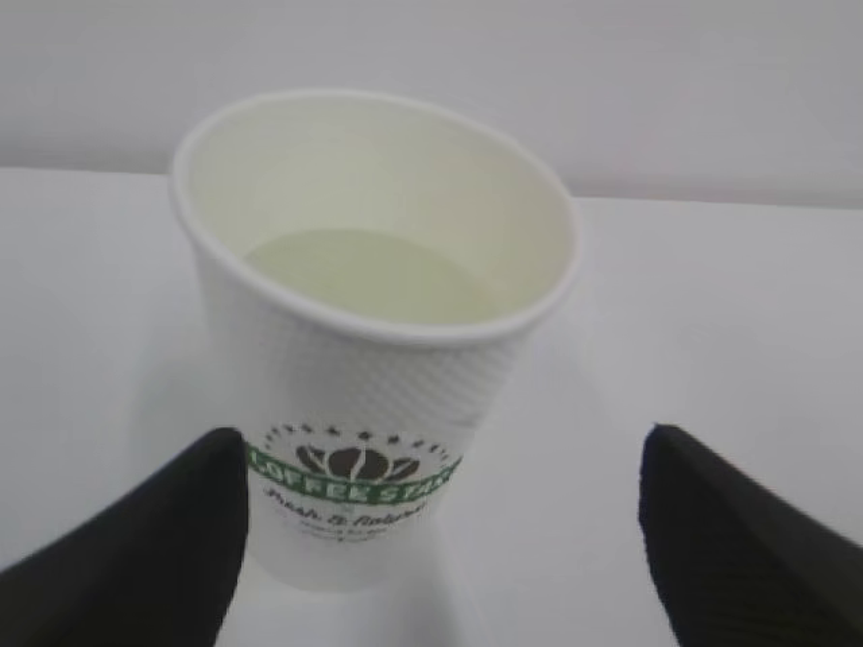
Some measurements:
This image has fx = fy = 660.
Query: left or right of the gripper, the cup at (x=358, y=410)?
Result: It's left for the cup at (x=358, y=410).
